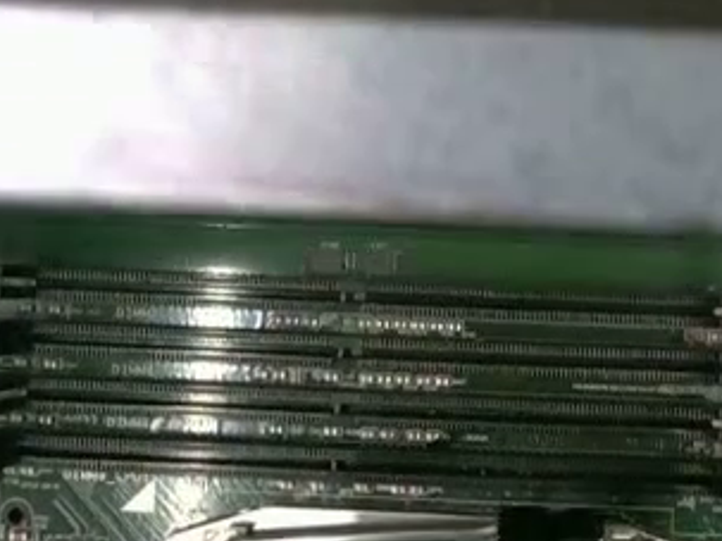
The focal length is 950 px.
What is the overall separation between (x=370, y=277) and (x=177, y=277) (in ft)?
0.119

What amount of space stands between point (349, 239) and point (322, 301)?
0.50 inches

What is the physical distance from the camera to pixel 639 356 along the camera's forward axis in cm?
17.3

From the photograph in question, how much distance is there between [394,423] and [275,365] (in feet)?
0.080

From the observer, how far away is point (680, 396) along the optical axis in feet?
0.563

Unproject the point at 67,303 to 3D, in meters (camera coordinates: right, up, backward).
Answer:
(-0.054, -0.006, -0.185)

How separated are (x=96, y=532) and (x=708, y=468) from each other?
11.4 centimetres

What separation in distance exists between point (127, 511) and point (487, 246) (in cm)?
8.2

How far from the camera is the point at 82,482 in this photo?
0.187m

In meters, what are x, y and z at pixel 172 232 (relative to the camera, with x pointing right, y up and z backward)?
(-0.034, 0.007, -0.182)

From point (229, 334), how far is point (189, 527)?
36 mm

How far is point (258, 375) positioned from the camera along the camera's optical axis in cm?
18.2

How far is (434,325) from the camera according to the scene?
0.178 m

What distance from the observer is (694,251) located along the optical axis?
171 mm

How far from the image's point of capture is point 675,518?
0.570ft

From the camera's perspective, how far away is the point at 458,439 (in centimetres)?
17.7

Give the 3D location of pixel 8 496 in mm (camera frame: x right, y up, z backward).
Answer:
(-64, -41, -188)

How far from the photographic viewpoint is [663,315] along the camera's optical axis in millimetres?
172
